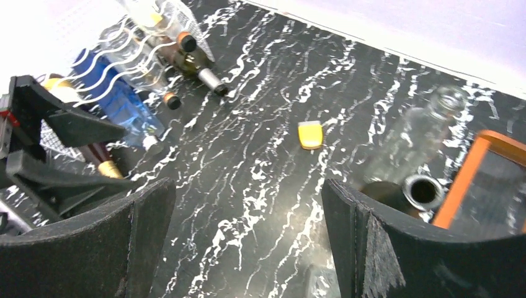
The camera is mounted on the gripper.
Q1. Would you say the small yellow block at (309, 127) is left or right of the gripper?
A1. right

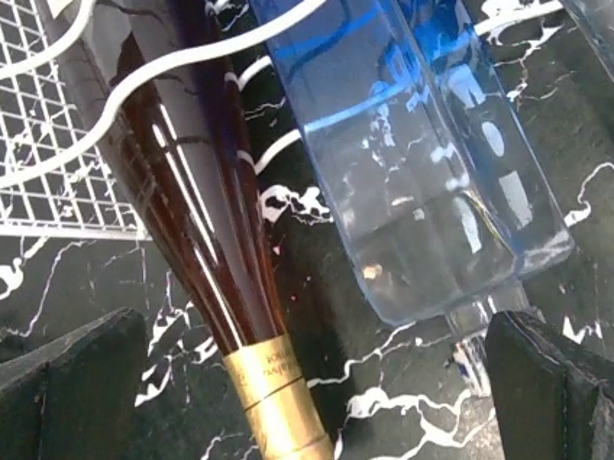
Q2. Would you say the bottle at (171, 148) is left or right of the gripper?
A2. left

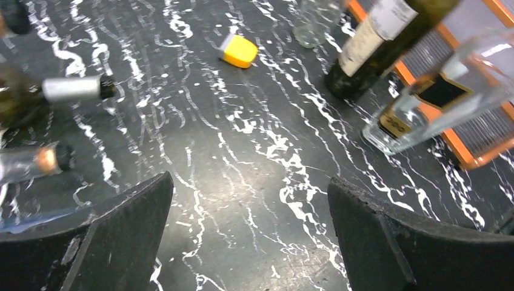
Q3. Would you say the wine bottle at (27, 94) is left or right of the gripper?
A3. left

